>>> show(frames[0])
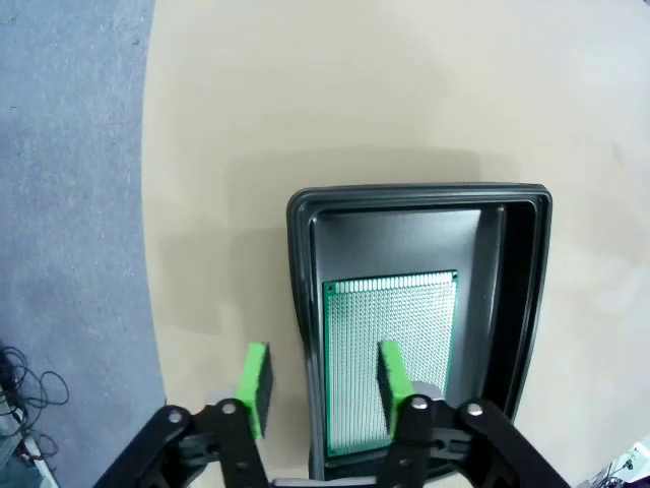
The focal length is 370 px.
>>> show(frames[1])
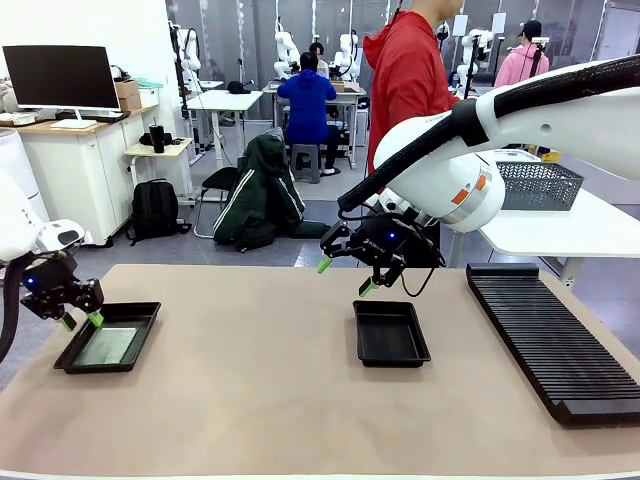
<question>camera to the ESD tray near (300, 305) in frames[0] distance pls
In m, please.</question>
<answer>approximately 0.152 m</answer>
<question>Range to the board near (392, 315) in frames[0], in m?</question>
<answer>approximately 0.196 m</answer>
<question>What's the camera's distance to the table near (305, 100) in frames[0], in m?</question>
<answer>approximately 0.164 m</answer>
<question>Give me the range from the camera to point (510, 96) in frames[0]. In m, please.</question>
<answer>approximately 0.188 m</answer>
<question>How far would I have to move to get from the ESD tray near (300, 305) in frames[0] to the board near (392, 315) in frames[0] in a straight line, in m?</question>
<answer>approximately 0.066 m</answer>
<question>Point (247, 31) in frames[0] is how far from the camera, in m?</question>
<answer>approximately 0.150 m</answer>
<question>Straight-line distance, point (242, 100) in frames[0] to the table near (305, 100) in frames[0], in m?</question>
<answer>approximately 0.030 m</answer>
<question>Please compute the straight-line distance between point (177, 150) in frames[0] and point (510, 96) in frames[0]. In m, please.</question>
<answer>approximately 0.188 m</answer>
